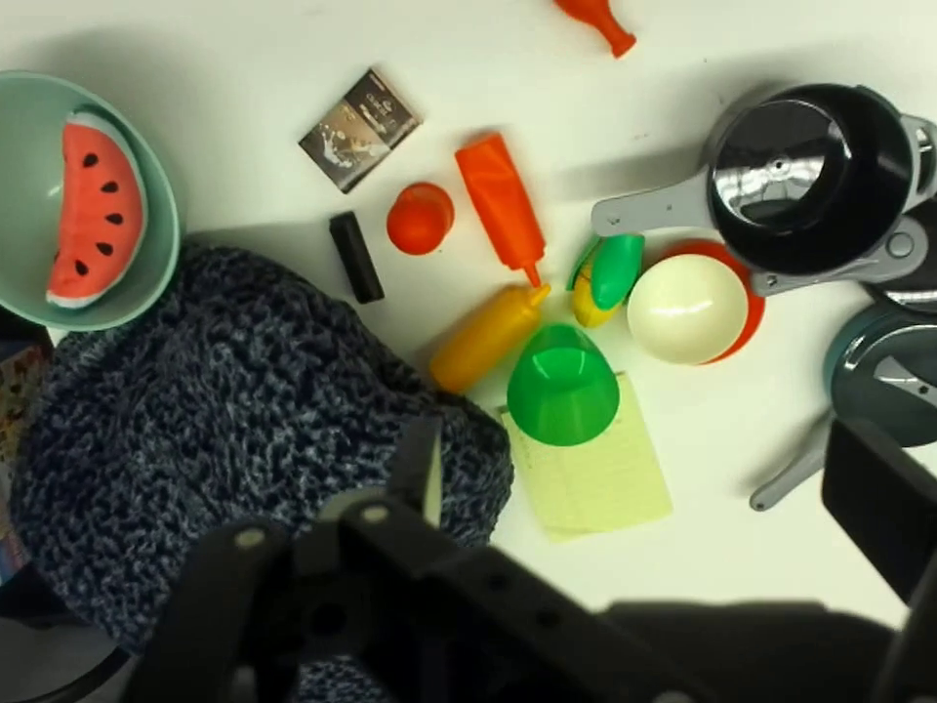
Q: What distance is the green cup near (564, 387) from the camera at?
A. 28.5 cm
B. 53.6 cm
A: B
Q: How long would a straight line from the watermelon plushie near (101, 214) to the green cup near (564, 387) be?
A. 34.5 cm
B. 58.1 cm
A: A
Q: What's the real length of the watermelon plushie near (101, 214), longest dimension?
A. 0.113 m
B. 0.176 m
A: A
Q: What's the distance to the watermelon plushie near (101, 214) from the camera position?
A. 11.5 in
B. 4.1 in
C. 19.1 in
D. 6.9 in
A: C
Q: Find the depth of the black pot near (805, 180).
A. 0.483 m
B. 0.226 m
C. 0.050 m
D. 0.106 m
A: A
